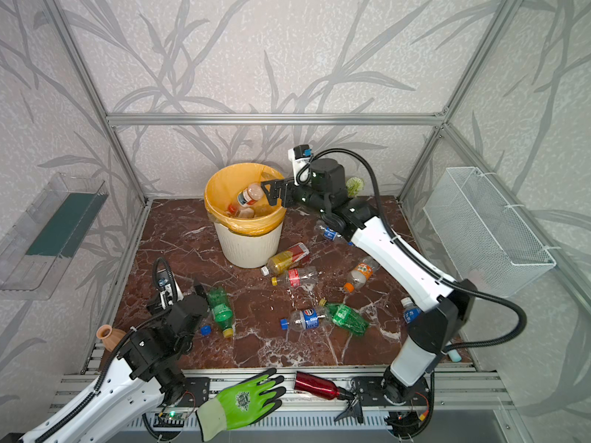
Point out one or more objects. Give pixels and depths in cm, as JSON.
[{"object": "green bottle yellow cap", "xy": [218, 296], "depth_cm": 87.6}, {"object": "white ribbed trash bin", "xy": [241, 250], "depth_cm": 90.3}, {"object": "green work glove", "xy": [254, 397], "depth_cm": 73.0}, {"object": "red spray bottle", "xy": [318, 387], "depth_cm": 72.0}, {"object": "green sprite bottle", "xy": [347, 318], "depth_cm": 88.0}]
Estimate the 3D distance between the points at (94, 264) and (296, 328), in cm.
71.2
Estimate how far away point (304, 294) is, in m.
0.941
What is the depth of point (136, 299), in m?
0.926
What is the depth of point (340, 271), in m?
0.997
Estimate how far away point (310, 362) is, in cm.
80.6
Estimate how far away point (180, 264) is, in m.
1.017
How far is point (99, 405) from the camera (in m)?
0.458
